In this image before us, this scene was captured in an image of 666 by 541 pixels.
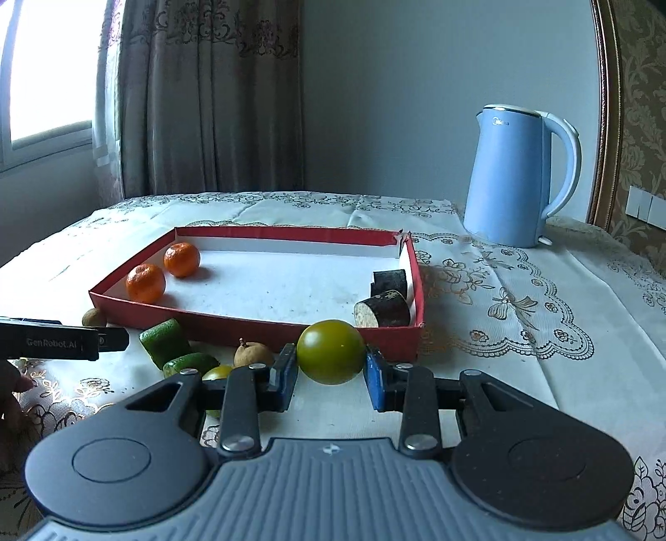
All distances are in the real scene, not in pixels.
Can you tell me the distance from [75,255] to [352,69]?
1.216 m

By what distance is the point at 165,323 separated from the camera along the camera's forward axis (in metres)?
0.215

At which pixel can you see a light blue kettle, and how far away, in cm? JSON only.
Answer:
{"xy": [516, 179], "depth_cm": 41.1}

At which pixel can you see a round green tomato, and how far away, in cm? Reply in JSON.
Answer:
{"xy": [331, 352], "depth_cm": 12.4}

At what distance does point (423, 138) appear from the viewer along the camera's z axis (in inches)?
42.68

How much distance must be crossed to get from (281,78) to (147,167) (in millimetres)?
738

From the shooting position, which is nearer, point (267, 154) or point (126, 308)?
point (126, 308)

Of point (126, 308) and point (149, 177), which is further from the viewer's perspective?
point (149, 177)

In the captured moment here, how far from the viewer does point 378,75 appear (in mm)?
1062

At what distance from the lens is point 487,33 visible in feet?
2.525

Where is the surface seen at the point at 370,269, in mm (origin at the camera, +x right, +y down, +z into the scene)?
(45, -10, 358)

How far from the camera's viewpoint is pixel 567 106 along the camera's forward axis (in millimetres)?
658

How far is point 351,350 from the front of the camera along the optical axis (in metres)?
0.126

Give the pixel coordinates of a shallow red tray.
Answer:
(412, 287)

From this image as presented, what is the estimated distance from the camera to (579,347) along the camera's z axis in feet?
0.738

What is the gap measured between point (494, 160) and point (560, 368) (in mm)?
356

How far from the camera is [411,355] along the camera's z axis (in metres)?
0.220

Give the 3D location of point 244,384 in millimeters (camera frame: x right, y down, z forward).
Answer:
(-25, 31, 84)

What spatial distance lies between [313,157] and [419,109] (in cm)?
53.7

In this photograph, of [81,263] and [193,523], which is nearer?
[193,523]
